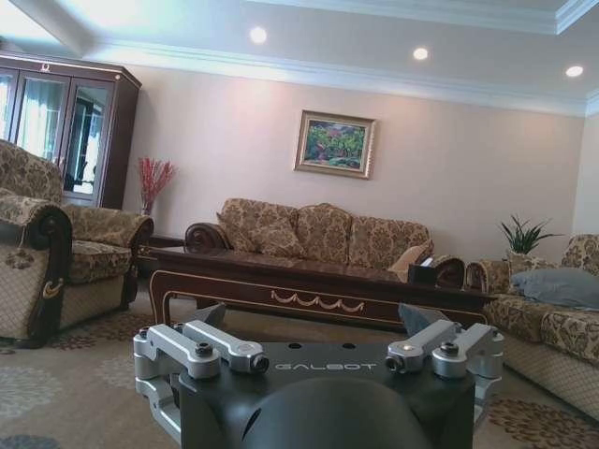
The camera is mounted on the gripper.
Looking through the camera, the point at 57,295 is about 1.72 meters away.
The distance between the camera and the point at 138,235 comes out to 2.47 meters.
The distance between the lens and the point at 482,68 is 3.56 meters.
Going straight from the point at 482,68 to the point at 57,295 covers 3.96 meters.
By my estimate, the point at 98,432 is 1.10 meters from the camera.
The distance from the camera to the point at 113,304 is 2.32 meters.
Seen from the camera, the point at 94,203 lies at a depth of 3.54 meters.
